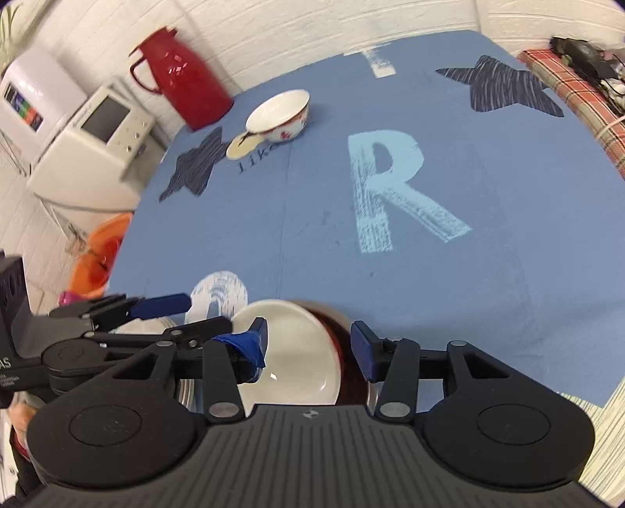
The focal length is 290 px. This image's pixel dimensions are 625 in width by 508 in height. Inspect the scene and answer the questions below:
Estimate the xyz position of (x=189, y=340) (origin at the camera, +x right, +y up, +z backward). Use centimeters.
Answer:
(-8.4, -5.9, -18.1)

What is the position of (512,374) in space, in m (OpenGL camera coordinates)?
(0.055, -0.033, -0.061)

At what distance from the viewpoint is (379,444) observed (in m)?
0.045

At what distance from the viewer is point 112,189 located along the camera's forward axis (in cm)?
69.3

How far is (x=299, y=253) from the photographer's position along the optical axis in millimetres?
334

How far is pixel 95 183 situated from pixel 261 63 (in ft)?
1.897

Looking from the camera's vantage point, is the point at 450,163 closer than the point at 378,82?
Yes

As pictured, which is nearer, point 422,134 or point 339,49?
point 422,134

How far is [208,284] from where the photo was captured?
370mm

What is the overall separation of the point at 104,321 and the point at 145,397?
0.617 feet

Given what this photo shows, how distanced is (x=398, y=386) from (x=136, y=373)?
7.4 centimetres

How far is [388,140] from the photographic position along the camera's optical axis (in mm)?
373

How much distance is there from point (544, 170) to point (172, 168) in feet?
2.342

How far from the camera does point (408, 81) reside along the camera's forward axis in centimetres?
43.6

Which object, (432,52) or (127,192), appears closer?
(432,52)

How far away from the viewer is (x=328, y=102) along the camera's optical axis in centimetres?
48.7

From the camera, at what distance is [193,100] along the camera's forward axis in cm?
61.1
